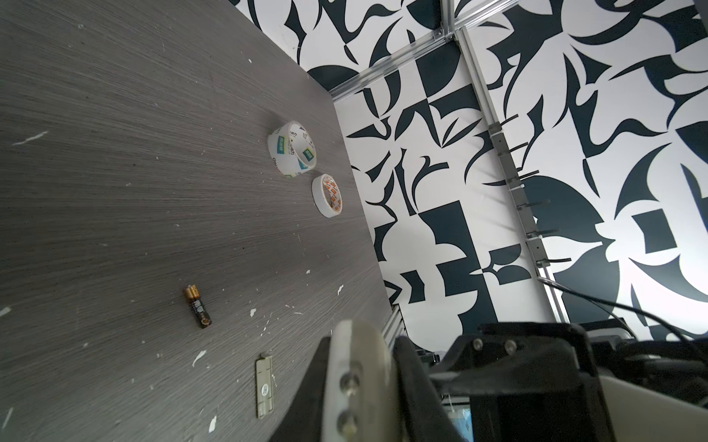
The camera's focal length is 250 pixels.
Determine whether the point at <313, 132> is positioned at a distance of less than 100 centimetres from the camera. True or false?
true
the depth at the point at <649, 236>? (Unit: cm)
61.7
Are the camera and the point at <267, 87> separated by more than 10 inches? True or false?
true
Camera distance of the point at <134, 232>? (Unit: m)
0.226
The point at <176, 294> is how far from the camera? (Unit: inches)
9.5
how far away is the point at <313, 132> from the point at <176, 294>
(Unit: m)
0.481
